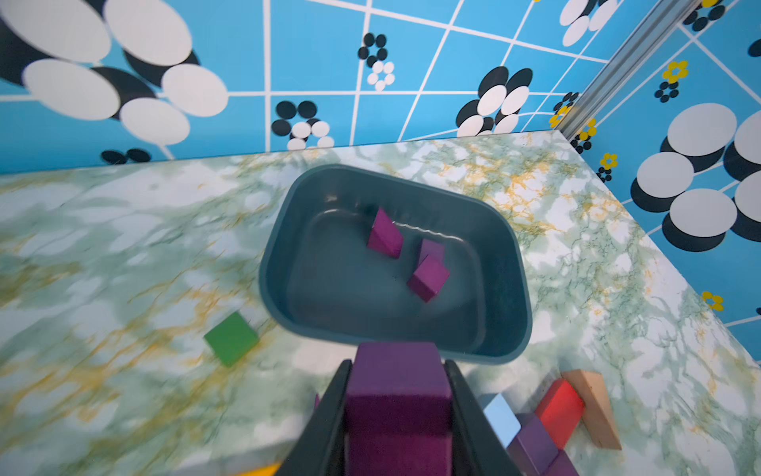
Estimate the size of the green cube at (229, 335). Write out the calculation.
Physical size ≈ 3.3 cm
Edges: (219, 323), (244, 354)
Apparent size = √((244 − 219)² + (354 − 323)²) = 40 px
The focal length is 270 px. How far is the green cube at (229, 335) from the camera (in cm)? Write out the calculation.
Distance from the camera = focal length × physical size ÷ apparent size = 270 × 3.3 ÷ 40 = 22.3 cm
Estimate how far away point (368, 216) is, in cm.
33.0
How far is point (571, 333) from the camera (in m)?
0.330
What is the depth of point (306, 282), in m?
0.276
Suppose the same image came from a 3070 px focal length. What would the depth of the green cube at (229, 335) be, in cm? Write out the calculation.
Distance from the camera = focal length × physical size ÷ apparent size = 3070 × 3.3 ÷ 40 = 253.3 cm
